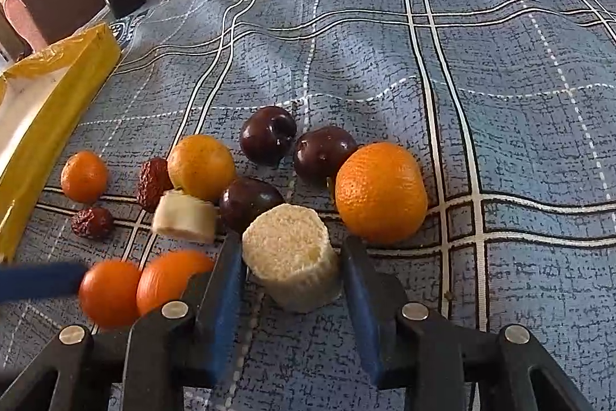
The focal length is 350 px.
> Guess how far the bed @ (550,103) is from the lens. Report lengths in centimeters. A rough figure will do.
14cm
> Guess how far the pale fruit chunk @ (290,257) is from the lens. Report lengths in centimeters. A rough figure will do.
11cm
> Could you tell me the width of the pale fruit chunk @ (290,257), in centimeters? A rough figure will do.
3cm
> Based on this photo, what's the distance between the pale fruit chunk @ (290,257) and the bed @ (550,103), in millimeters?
149mm
